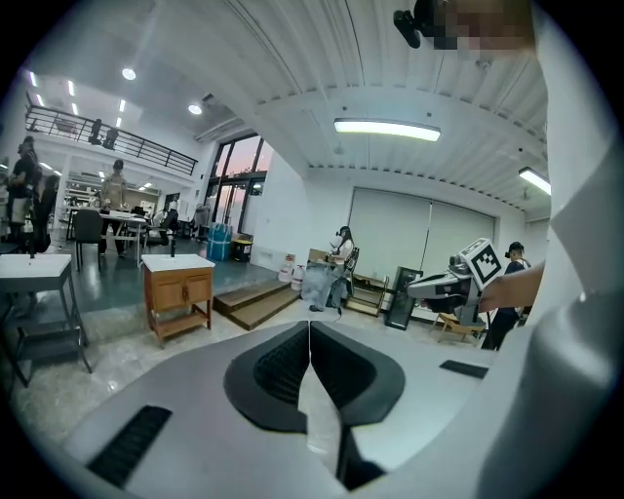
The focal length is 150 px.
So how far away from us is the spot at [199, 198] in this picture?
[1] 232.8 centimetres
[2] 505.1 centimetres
2
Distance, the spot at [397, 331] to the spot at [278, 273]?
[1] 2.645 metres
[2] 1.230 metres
1
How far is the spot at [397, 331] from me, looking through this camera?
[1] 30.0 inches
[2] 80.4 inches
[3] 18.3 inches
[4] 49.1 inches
2
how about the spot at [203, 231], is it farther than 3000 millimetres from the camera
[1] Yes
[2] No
1
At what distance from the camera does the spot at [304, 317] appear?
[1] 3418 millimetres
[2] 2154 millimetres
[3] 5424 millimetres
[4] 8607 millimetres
2
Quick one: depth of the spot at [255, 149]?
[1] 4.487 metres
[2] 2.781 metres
1
